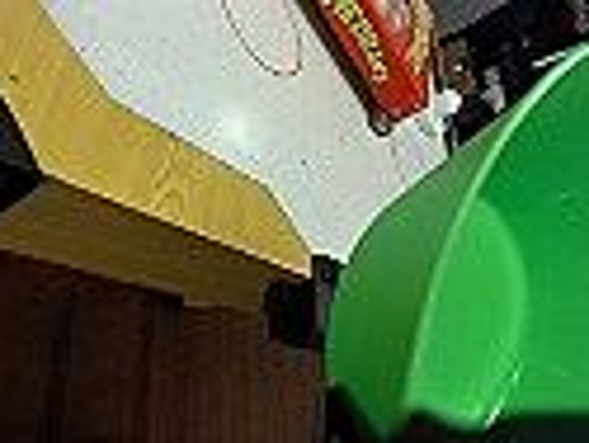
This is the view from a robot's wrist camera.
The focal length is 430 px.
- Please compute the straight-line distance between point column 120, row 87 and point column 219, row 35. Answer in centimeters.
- It comes to 13.4 centimeters.
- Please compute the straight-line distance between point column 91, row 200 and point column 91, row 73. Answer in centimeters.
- It comes to 7.5 centimeters.
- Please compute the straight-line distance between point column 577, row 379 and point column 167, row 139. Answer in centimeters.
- It comes to 24.7 centimeters.
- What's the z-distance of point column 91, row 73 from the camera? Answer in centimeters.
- Roughly 24.1 centimeters from the viewpoint.
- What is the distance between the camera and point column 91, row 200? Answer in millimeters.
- About 229 millimeters from the camera.
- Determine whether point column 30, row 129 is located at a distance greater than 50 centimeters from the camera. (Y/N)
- N.
